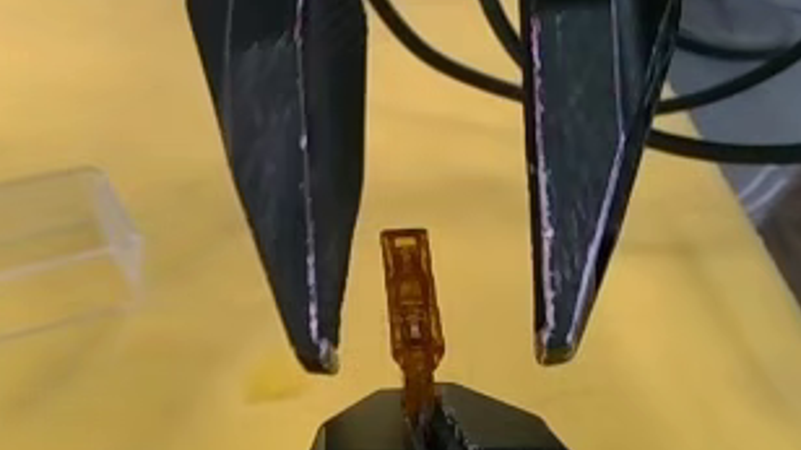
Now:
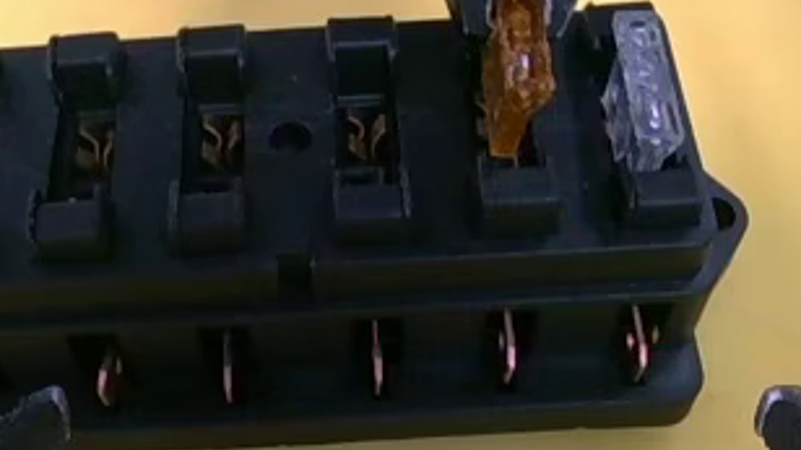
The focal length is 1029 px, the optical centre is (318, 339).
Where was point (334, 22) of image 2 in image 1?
out of view
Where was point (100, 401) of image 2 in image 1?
out of view
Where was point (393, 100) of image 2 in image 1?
out of view
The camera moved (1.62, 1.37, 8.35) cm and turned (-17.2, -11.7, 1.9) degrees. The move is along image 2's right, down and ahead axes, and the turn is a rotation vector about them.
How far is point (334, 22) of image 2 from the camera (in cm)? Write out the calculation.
Same point in image 1: out of view, so can't triangulate
Estimated depth ~ 12.8 cm
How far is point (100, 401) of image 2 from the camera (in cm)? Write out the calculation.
Same point in image 1: out of view, so can't triangulate
Estimated depth ~ 13.4 cm
